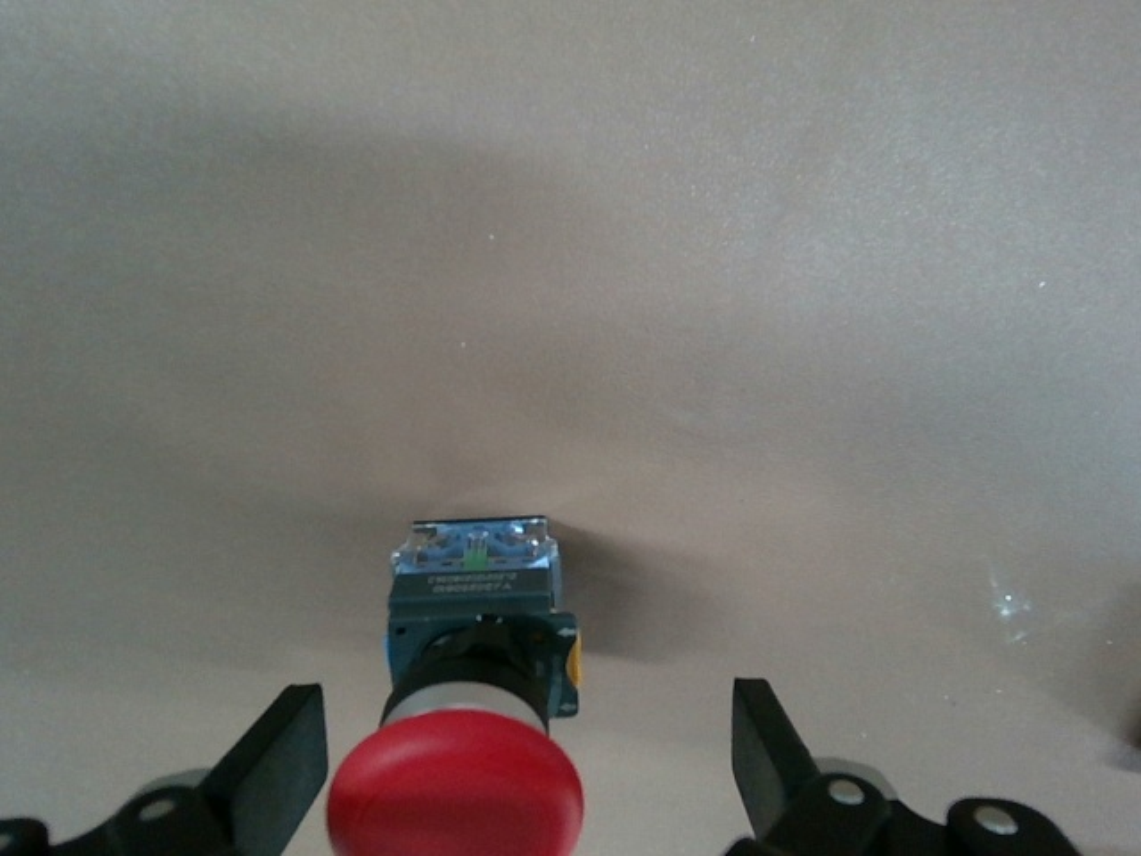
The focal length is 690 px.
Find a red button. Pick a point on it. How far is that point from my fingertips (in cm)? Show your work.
Where the fingertips would meet: at (532, 697), depth ~ 16.4 cm
Red button: at (453, 794), depth ~ 10.0 cm
Forward = object depth - fingertip depth = 10.0 - 16.4 = -6.4 cm
Right of the fingertips ~ -0.7 cm
Down from the fingertips ~ -1.0 cm
Distance = sqrt(forward**2 + right**2 + down**2) = sqrt((-6.4)**2 + (-0.7)**2 + (-1.0)**2) = 6.5 cm
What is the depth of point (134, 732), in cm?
18.2
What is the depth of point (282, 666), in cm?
17.8
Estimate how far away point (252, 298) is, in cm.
14.6
